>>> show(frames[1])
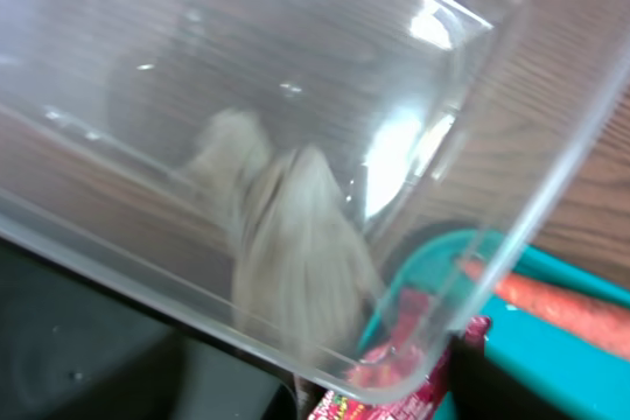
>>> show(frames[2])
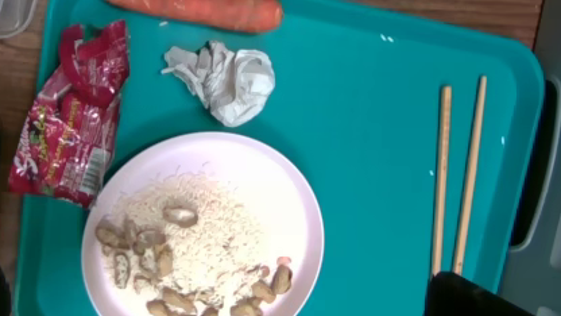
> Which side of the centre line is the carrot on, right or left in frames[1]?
right
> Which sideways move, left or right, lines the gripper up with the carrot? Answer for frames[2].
left
